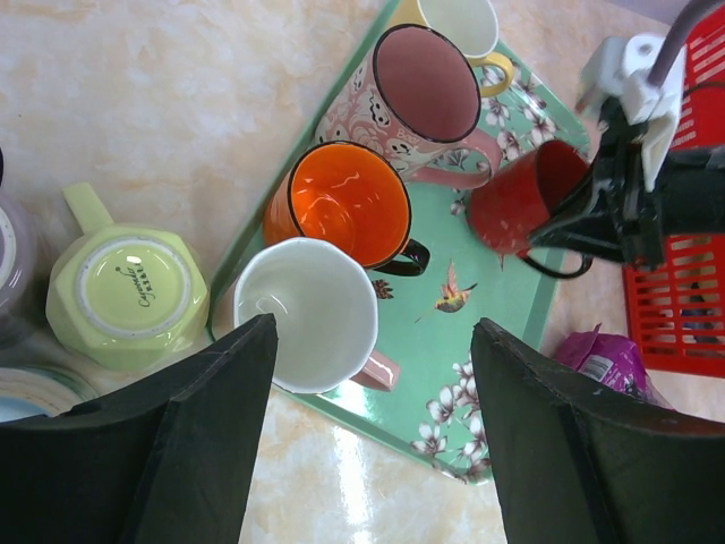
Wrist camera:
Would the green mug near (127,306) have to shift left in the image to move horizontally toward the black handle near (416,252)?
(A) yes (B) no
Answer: (B)
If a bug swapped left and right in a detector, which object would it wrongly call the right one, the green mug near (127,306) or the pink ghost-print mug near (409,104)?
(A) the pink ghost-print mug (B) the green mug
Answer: (B)
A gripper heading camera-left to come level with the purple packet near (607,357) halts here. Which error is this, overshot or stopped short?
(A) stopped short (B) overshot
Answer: (B)
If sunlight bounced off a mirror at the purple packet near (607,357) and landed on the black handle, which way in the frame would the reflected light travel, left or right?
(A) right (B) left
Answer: (B)
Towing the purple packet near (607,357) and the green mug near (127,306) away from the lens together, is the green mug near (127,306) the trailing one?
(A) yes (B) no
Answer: (A)
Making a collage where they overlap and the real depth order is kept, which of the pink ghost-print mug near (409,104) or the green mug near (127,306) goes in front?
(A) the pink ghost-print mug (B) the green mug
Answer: (B)
